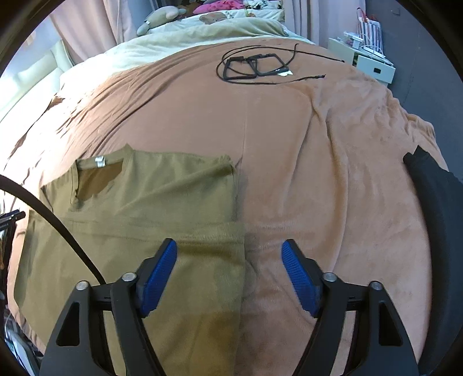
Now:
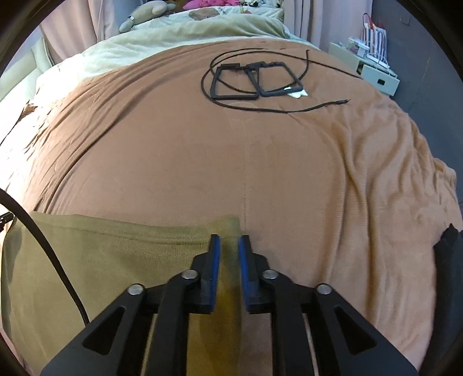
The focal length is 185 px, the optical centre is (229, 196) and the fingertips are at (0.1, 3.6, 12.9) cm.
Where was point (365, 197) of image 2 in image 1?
[325, 121]
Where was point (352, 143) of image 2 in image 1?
[321, 96]
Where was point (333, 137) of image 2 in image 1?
[305, 93]
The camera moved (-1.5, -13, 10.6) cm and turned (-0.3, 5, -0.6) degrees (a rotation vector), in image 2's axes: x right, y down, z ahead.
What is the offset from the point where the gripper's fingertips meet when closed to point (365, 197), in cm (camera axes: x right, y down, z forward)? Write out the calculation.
Match in image 1: (325, 121)
Lens distortion: too large to triangulate
Estimated depth ≈ 17.5 cm
Right of the camera ≈ 16.1 cm
Down from the camera ≈ 0.1 cm
Offset = (right, down, depth) − fingertips = (16.1, 0.1, 17.5) − (0.1, 3.6, 12.9) = (16.0, -3.5, 4.6) cm
Between the fingers? no
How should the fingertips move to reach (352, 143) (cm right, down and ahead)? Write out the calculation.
Match in image 1: (321, 96)
Lens distortion: significant, but it mostly cancels in the depth
With the camera's turn undone = (321, 96) rotated by (0.3, -5, 0.6) degrees = (303, 99)
Parallax in x = 303 − 352 = -49 px
Pixels from centre = 303 − 229 = 74 px
Depth = (focal length × move right − pixels from centre × move ahead) ÷ parallax = (185 × (-1.5) − 74 × 10.6) ÷ (-49) = (-277.5 − 784.4) ÷ (-49) = -1061.9 ÷ (-49) = 21.7 cm
Right of the camera ≈ 18.0 cm
Down from the camera ≈ -7.8 cm
Offset = (right, down, depth) − fingertips = (18.0, -7.8, 21.7) − (0.1, 3.6, 12.9) = (17.9, -11.4, 8.8) cm
Between the fingers? no
